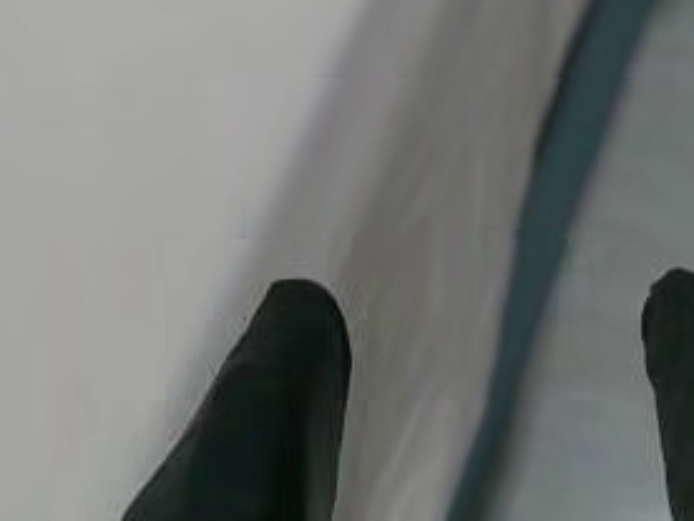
Question: Could you check if the surface at (36, 215) is closer to the camera than 20 centimeters? (yes/no)
Answer: no

Question: What's the depth of the surface at (275, 215) in this frame? Answer in cm.
Answer: 42.3 centimeters

Question: Give me the depth of the surface at (662, 159). Answer in cm.
Answer: 86.4 centimeters

Question: Which object has the greater depth, the surface at (451, 403) or the surface at (682, 358)?
Answer: the surface at (451, 403)

Question: What's the depth of the surface at (496, 192) in this frame? Answer in cm.
Answer: 54.1 centimeters

Question: Give me the depth of the surface at (385, 28). Answer in cm.
Answer: 44.3 centimeters

Question: So how far is the surface at (451, 403) from the surface at (385, 28)? Answer in cm.
Answer: 21.0 centimeters

